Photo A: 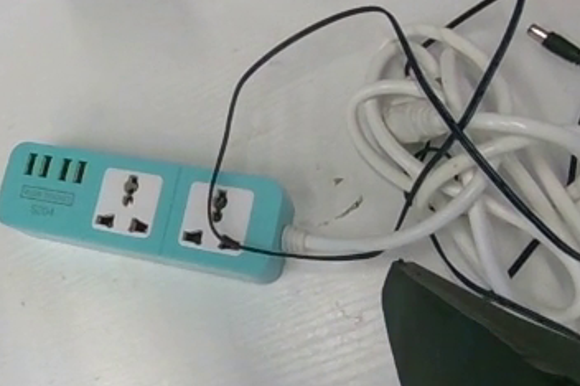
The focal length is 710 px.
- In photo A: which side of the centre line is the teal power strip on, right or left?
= left
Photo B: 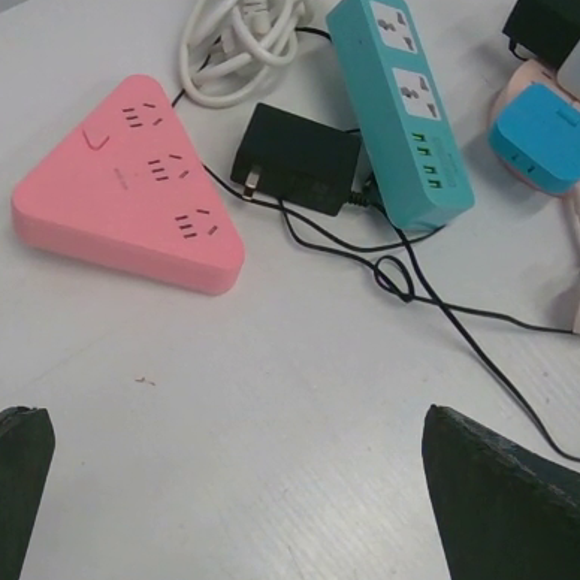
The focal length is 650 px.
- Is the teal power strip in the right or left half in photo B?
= right
